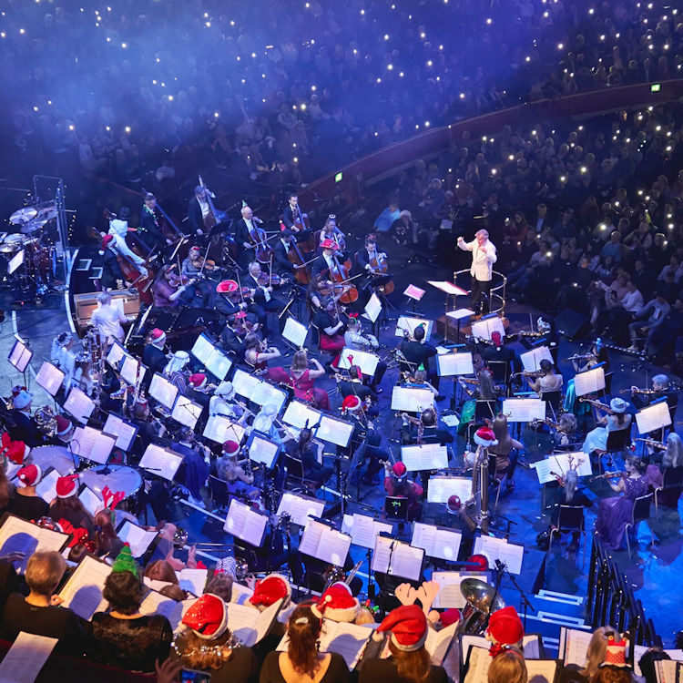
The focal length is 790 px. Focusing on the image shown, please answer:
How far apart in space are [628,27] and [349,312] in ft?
42.7

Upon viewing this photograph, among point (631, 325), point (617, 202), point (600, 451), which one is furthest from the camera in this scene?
point (617, 202)

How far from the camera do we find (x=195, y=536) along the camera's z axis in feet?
35.0

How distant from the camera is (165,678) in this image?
4887 mm

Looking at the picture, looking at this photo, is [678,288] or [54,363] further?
[678,288]

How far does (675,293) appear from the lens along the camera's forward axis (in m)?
15.4

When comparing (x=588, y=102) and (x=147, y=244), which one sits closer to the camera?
(x=147, y=244)

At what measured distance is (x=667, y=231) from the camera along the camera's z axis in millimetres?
17094

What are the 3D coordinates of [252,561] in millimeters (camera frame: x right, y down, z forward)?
(-1064, 2635, 9516)

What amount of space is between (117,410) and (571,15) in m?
18.7

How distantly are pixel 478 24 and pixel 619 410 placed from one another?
54.5ft

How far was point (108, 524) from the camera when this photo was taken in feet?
26.1

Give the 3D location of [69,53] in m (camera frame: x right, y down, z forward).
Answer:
(-7.52, -7.97, 21.95)

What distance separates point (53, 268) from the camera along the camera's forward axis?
16.4m

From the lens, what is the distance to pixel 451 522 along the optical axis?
11.1 m

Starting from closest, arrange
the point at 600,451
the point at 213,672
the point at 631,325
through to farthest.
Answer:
the point at 213,672
the point at 600,451
the point at 631,325

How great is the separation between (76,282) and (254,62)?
33.4ft

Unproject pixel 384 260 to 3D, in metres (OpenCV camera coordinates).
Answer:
(0.90, -1.68, 16.52)

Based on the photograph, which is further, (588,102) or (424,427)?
(588,102)

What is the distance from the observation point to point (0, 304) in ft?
51.0

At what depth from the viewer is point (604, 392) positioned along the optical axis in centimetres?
1276

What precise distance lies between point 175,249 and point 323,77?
917cm

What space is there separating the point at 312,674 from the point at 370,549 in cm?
446
